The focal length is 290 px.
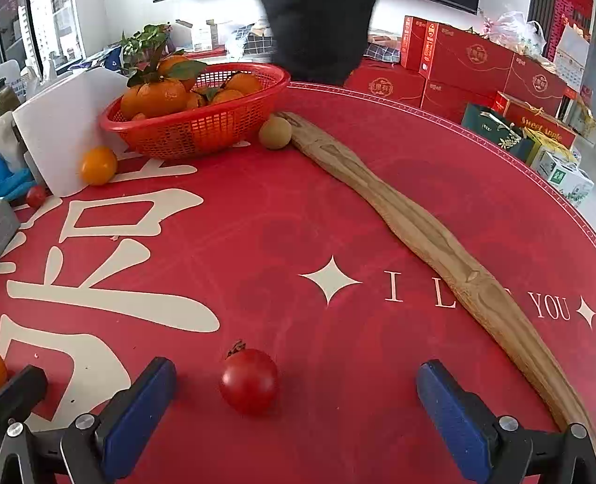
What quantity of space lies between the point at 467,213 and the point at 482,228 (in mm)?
16

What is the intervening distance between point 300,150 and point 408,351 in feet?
0.534

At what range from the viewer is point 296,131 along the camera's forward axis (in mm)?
225

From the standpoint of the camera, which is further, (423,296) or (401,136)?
(401,136)

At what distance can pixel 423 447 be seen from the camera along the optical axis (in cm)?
8.3

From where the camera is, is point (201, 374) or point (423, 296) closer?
point (201, 374)

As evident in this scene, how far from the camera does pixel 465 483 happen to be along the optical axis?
0.070 m

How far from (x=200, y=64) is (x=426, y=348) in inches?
10.40

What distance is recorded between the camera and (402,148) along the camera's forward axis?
0.234 m

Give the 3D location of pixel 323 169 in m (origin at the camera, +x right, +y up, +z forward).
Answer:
(0.018, 0.051, 0.199)

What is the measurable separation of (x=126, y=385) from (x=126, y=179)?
169 mm

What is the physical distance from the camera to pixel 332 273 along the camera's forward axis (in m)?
0.141

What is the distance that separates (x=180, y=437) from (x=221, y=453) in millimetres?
18

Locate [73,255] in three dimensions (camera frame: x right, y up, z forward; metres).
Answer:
(-0.148, -0.004, 0.149)

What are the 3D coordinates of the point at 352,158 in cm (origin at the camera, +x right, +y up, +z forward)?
(3.9, 6.1, 20.0)

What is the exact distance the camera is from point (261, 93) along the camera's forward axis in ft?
0.602

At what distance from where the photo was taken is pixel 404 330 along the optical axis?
0.120 metres

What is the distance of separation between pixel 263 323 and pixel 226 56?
1544 millimetres

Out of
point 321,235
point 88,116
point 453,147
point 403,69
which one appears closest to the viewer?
point 321,235

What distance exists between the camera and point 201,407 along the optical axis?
0.095 metres

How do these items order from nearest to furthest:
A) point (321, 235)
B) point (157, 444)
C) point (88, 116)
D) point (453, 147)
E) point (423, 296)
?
point (157, 444)
point (423, 296)
point (321, 235)
point (88, 116)
point (453, 147)

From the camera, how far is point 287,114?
9.79 inches

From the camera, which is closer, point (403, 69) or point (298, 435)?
point (298, 435)
